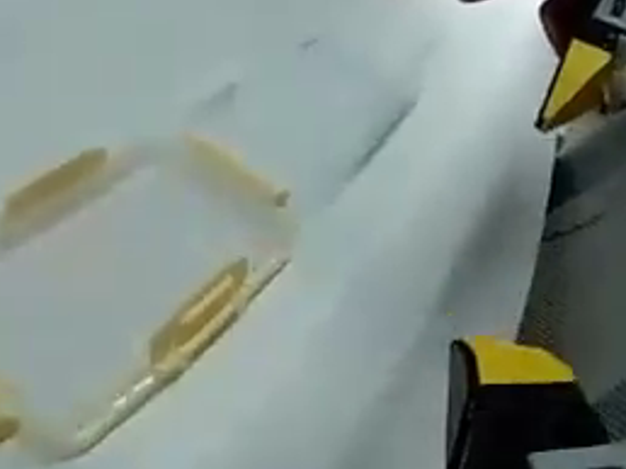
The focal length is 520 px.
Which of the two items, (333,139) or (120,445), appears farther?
(333,139)

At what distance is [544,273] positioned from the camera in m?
0.373

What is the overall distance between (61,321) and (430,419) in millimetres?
173

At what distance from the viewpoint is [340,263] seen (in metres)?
0.281

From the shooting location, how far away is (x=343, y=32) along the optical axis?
476 mm

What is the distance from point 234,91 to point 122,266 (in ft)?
0.572

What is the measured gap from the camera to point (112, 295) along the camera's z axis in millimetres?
223

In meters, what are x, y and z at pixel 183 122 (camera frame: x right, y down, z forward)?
(-0.083, -0.071, 0.316)

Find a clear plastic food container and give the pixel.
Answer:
[103,292]

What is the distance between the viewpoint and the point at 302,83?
1.277 feet

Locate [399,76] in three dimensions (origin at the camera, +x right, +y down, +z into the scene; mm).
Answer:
(81, -138, 448)

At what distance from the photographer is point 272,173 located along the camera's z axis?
31.2cm

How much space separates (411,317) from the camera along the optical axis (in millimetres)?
272

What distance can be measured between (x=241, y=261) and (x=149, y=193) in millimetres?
82

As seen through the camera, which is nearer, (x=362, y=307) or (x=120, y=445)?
(x=120, y=445)

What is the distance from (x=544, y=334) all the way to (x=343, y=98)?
0.763 ft

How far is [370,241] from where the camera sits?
0.298 m

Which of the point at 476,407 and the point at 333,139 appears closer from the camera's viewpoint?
the point at 476,407
